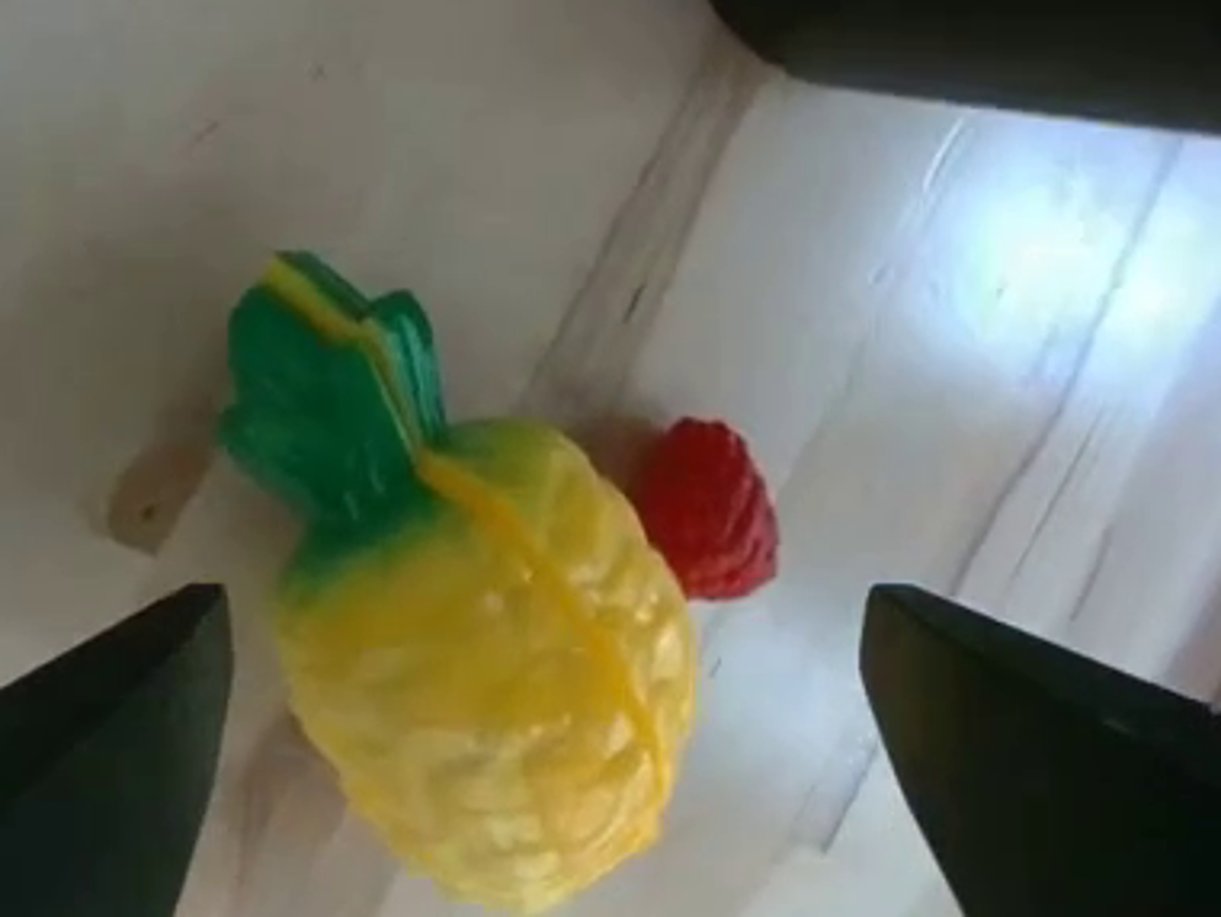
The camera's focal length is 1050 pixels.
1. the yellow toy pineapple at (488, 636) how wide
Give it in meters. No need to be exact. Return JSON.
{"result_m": 0.04}
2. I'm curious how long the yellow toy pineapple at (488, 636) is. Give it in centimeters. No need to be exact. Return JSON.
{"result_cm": 8}
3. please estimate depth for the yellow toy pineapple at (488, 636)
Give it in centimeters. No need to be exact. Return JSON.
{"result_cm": 11}
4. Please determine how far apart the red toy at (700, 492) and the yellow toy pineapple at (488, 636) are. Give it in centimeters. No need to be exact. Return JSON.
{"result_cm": 6}
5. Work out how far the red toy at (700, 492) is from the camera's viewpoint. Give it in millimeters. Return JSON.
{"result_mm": 156}
